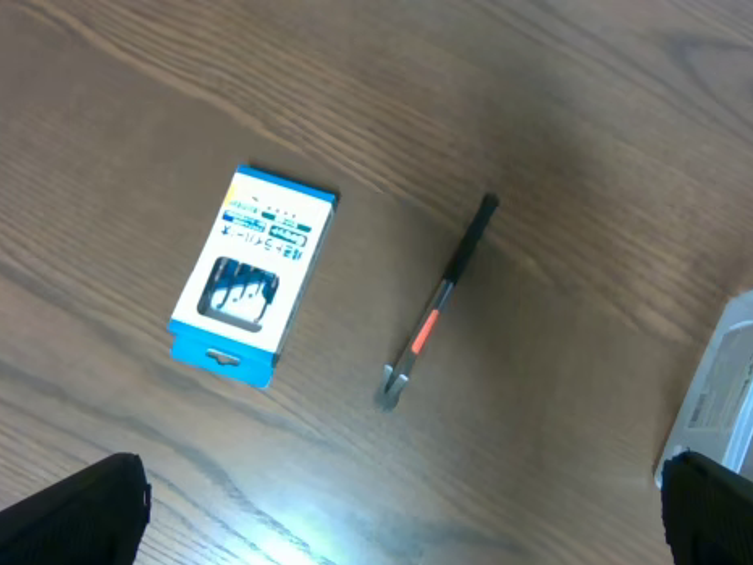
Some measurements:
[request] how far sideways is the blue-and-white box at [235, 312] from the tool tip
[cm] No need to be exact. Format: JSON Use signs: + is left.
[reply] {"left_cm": 12}
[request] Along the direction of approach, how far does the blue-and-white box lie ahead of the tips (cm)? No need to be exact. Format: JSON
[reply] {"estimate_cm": 26}
